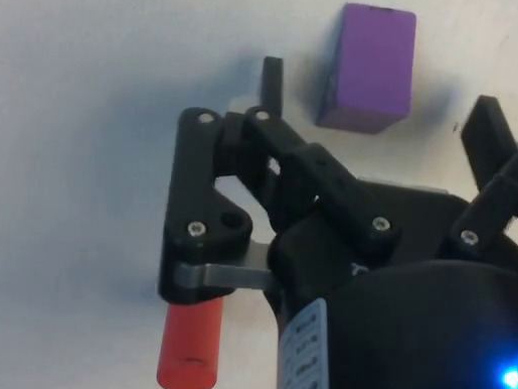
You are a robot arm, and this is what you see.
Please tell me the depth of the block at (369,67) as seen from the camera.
23.2 centimeters or so.
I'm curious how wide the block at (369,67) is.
3.0 centimeters or so.
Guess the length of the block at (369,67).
Around 5.3 centimeters, longest side.
